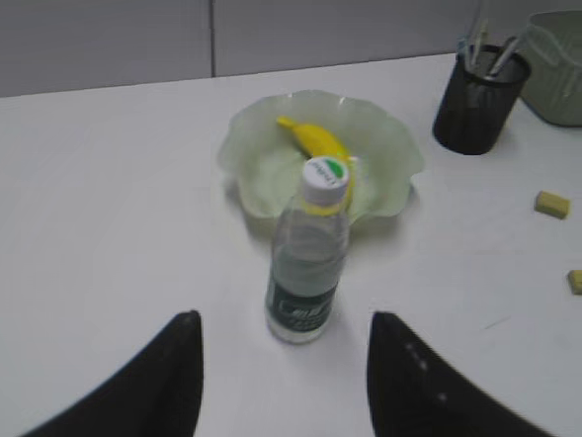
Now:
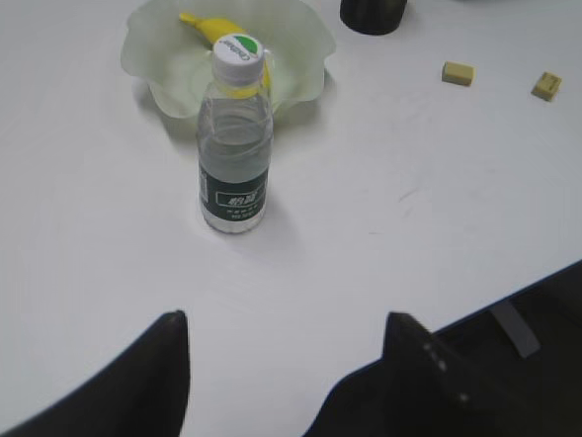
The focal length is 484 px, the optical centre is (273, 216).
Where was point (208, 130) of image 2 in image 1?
[284, 239]
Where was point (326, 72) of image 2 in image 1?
[411, 188]
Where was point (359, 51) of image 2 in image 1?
[448, 170]
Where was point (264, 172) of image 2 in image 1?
[332, 288]
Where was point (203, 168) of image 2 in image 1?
[273, 274]
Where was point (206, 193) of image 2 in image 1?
[271, 298]
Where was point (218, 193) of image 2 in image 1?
[283, 302]
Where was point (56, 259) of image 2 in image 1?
[121, 338]
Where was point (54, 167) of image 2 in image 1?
[138, 246]
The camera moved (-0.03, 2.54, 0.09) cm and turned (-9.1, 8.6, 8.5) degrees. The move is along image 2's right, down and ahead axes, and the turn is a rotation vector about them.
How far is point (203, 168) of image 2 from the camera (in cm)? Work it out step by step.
In image 1: (273, 274)
Lens distortion: small
Without the rotation = (273, 274) rotated by (9.1, -8.6, -8.5) degrees = (203, 202)
Parallax in y = 202 - 168 = 34 px
Pixels from centre = 202 - 216 = -14 px
Depth = (focal length · move down - pixels from centre · move ahead) / parallax = (484 · 2.54 - (-14) · 0.09) / 34 = (1229.36 - (-1.26)) / 34 = 1230.62 / 34 = 36.2 cm
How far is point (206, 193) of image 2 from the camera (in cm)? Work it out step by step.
In image 1: (271, 298)
Lens distortion: small
Without the rotation = (271, 298) rotated by (9.1, -8.6, -8.5) degrees = (205, 226)
Parallax in y = 226 - 193 = 33 px
Pixels from centre = 226 - 216 = 10 px
Depth = (focal length · move down - pixels from centre · move ahead) / parallax = (484 · 2.54 - 10 · 0.09) / 33 = (1229.36 - 0.9) / 33 = 1228.46 / 33 = 37.2 cm
